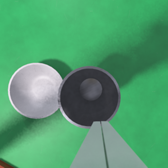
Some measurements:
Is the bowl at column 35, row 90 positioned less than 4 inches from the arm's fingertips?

no

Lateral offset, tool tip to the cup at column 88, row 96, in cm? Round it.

left: 2 centimetres

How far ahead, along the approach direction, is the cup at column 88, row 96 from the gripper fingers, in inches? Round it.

~4 inches

